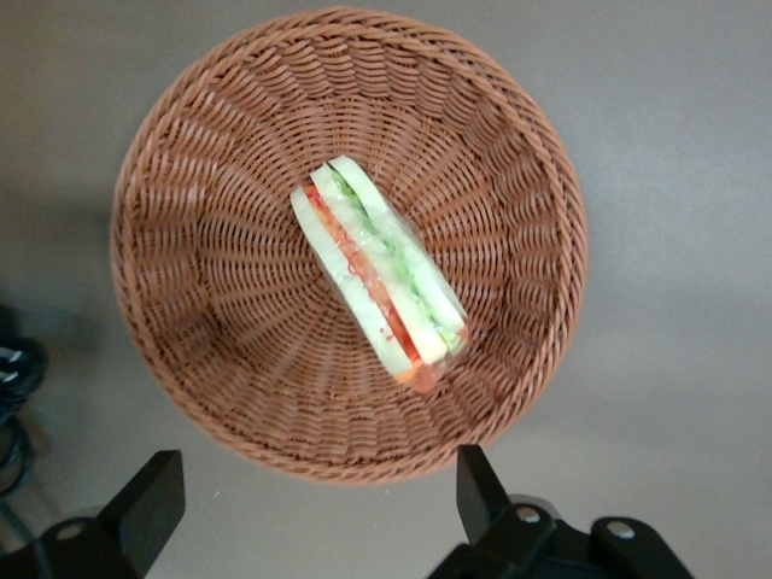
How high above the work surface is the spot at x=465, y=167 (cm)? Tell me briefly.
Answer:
It's 1.6 cm up.
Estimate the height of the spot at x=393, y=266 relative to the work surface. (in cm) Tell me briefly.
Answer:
Its height is 10.2 cm.
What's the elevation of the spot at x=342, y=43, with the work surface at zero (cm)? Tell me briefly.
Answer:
Its height is 5.1 cm.
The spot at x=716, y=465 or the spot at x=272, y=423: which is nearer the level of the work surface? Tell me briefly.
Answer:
The spot at x=716, y=465 is lower.
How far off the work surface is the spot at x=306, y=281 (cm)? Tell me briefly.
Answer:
Its height is 1.5 cm.
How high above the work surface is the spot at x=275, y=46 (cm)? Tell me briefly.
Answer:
Its height is 5.4 cm.
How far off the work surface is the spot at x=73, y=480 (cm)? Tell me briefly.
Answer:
It's 0.0 cm up.
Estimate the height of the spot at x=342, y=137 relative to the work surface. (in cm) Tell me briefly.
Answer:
It's 1.7 cm up.
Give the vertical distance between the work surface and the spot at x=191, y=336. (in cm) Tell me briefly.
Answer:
Its height is 2.8 cm.
